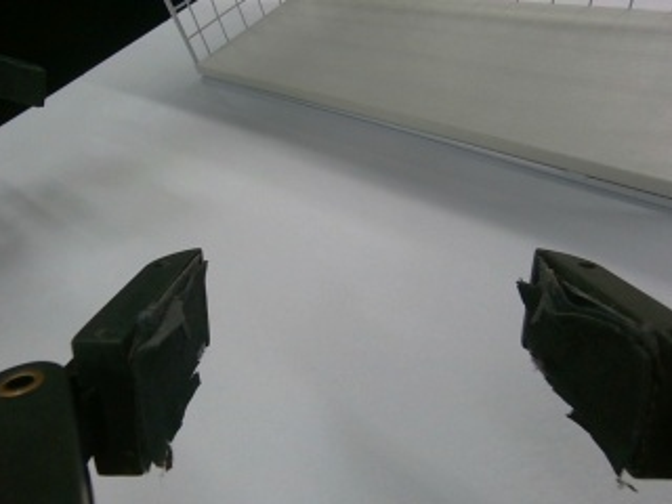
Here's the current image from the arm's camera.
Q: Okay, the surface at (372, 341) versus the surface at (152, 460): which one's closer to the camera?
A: The closer one is the surface at (152, 460).
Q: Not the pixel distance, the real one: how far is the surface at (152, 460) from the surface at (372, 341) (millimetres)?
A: The distance is about 148 mm.
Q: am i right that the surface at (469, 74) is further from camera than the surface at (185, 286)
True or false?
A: true
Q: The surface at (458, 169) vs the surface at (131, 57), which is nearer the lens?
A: Pretty sure it's the surface at (458, 169).
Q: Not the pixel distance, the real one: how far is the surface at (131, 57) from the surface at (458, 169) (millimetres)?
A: ~400 mm
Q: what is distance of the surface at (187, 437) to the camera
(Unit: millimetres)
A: Somewhere near 202 mm.
